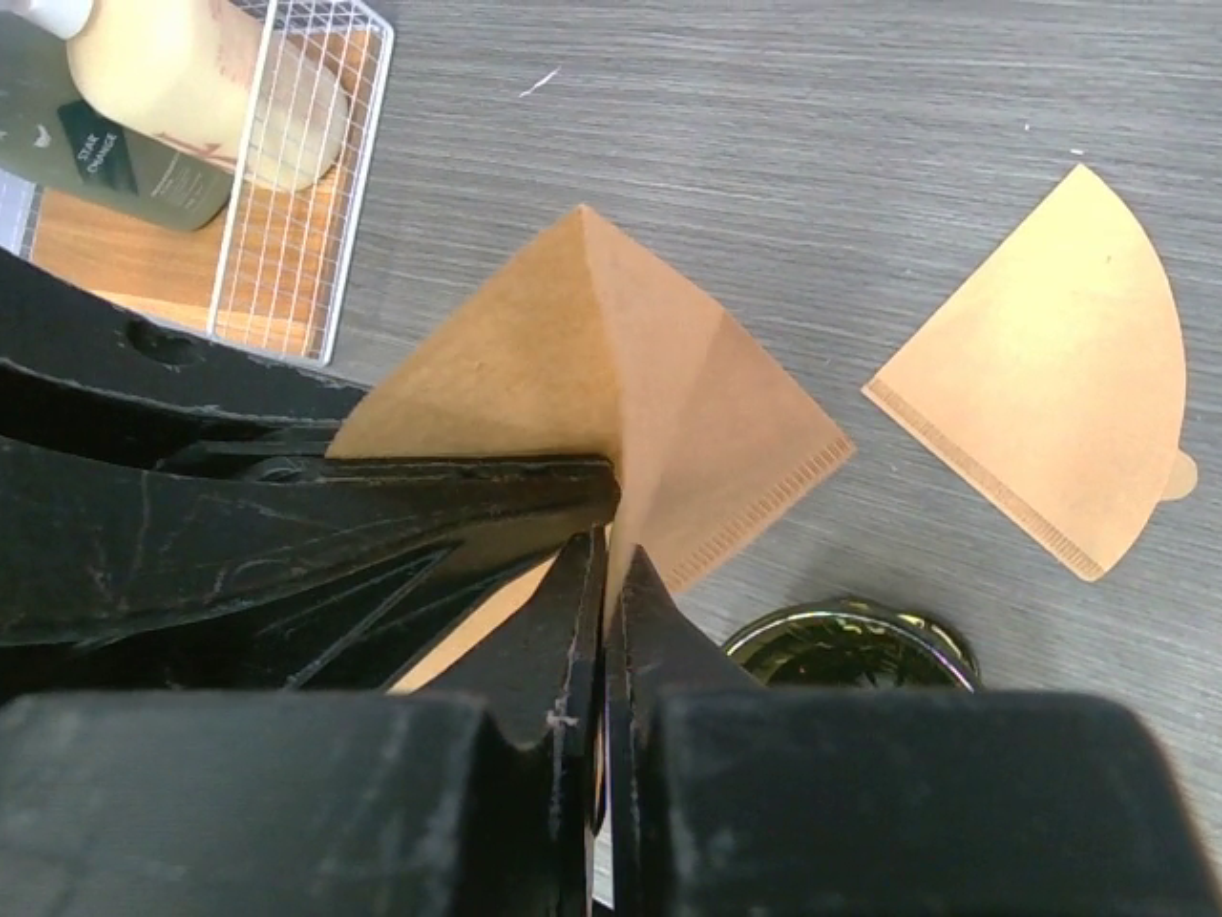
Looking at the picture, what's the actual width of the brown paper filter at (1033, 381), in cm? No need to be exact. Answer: I'd say 11 cm.
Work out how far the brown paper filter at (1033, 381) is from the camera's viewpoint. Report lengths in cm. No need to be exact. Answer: Looks like 32 cm.
